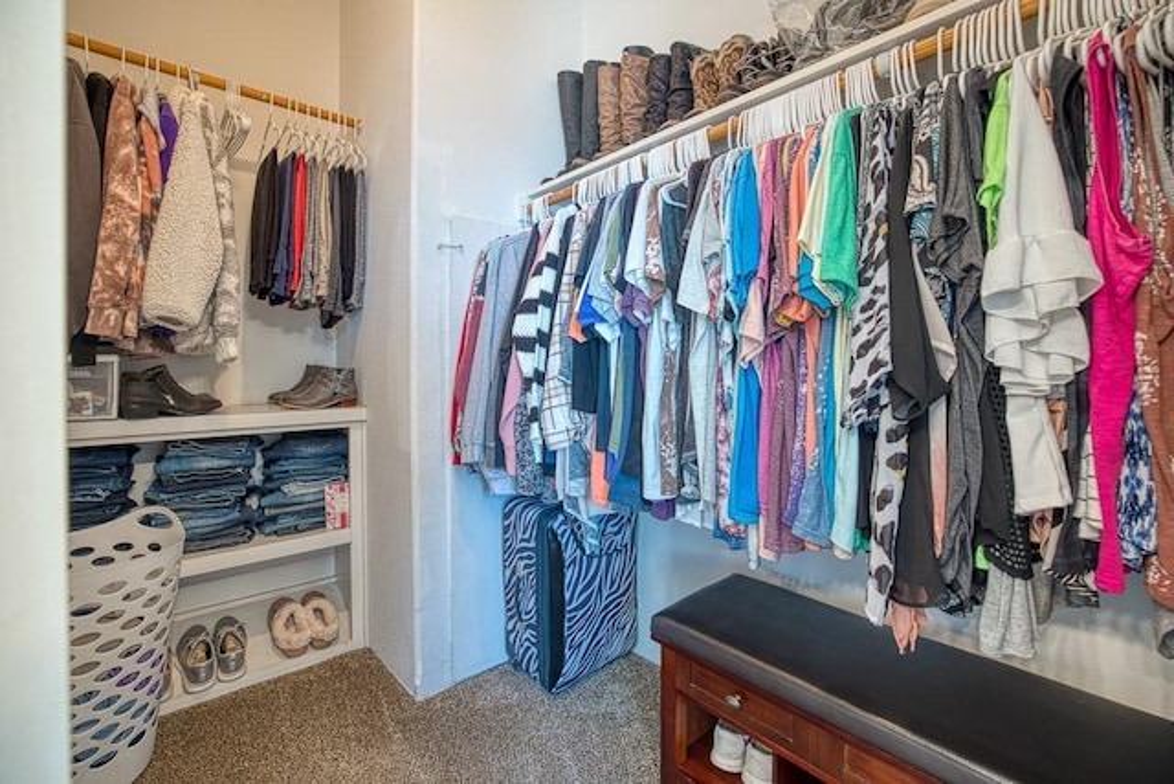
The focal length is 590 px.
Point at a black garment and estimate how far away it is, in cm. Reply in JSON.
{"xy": [910, 395], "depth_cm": 86.3}
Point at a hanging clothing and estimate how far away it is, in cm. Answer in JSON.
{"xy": [1110, 303], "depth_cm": 79.9}
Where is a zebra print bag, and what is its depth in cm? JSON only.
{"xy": [567, 590], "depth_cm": 173.5}
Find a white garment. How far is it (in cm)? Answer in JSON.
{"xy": [1037, 298], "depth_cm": 79.1}
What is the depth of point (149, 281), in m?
1.467
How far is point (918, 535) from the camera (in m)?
0.880
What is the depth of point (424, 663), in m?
1.736
